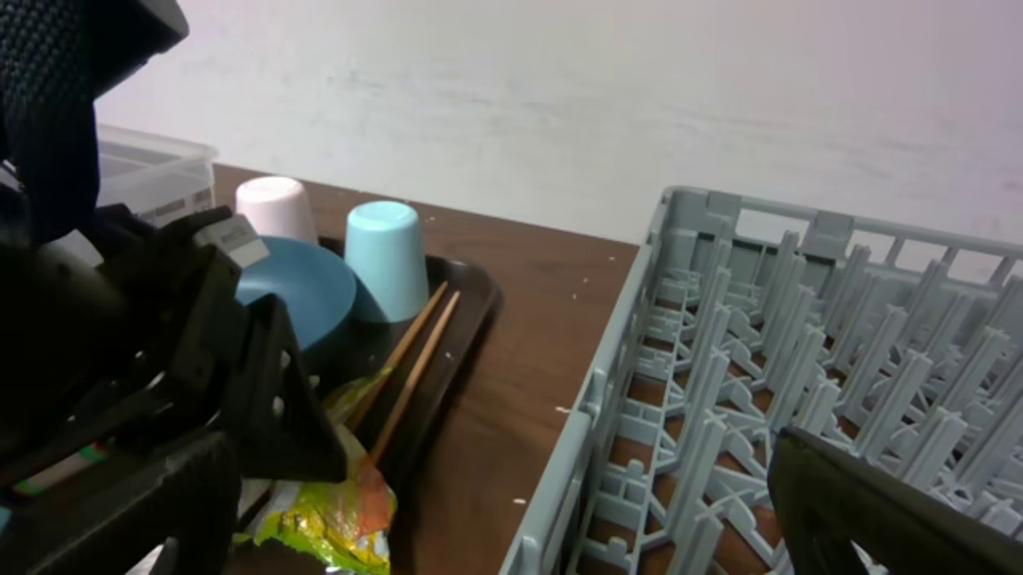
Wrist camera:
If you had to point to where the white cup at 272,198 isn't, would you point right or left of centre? right
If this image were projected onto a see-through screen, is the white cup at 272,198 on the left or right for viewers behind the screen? right
